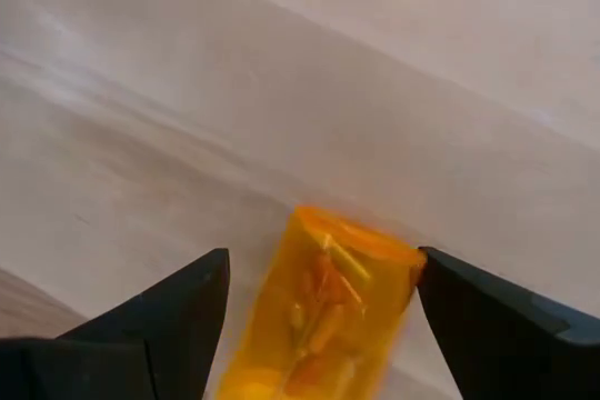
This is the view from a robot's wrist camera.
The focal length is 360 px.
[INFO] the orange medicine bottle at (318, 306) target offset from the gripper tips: Left: 0 cm, down: 1 cm, back: 1 cm
